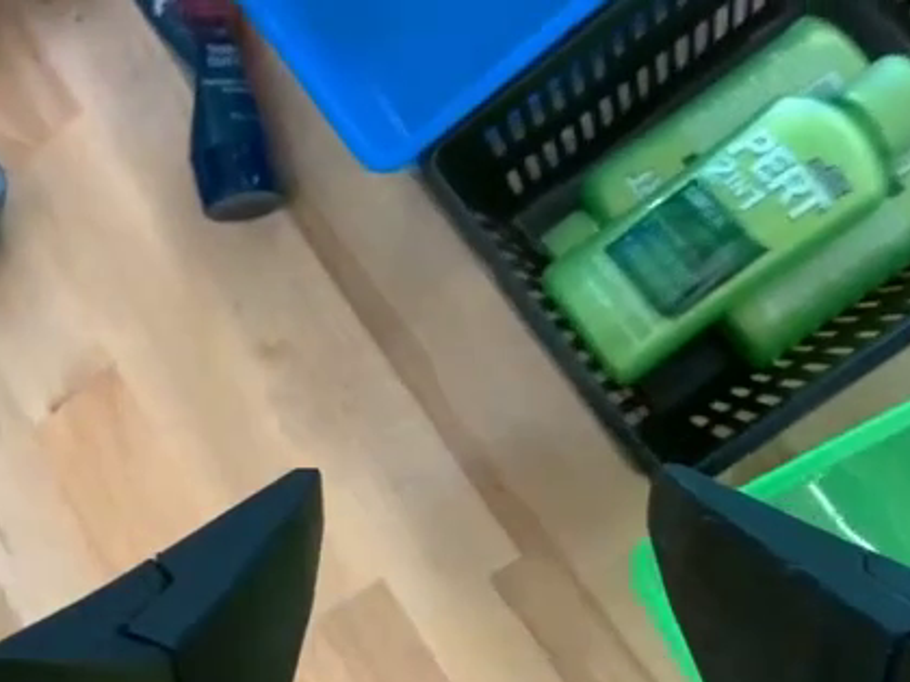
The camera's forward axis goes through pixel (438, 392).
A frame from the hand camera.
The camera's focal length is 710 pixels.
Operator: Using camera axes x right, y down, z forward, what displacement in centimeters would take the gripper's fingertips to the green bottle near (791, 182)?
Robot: (7.3, -6.7, 5.5)
